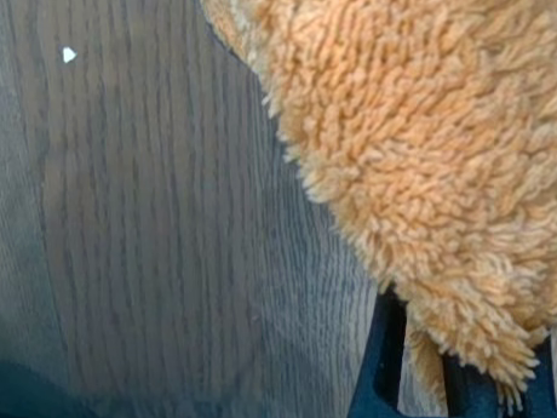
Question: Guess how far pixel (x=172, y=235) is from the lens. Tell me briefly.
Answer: 46.4 centimetres.

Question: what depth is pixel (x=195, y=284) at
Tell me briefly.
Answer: That's 47.7 centimetres.

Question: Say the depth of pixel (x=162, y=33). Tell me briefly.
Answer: Approximately 41.1 centimetres.

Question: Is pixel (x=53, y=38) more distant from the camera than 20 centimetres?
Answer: yes

